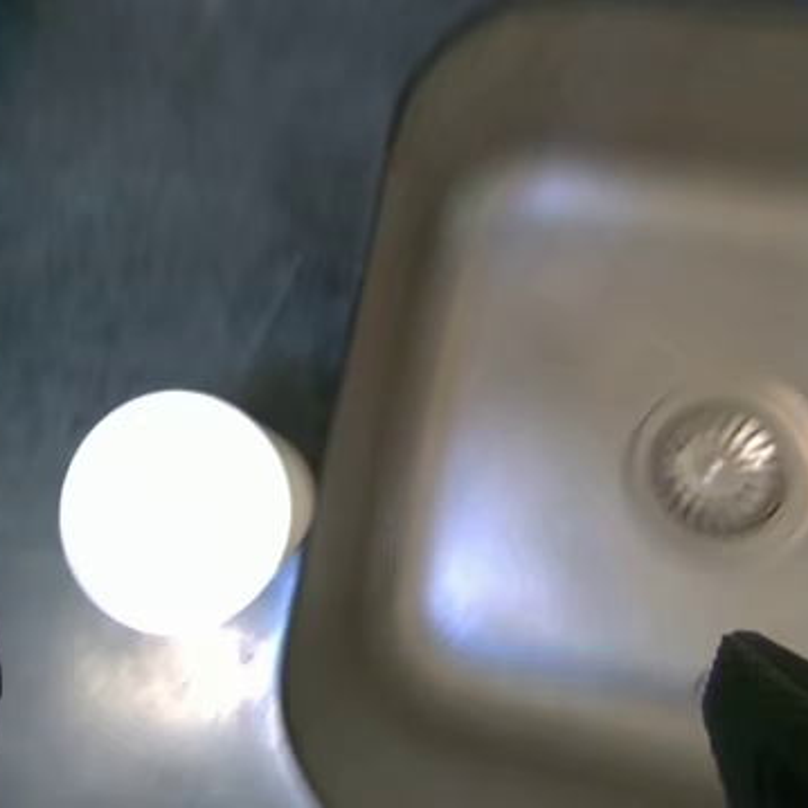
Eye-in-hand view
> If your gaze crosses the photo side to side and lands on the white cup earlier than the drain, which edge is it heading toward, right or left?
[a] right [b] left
[a] right
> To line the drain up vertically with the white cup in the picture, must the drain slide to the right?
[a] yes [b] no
[b] no
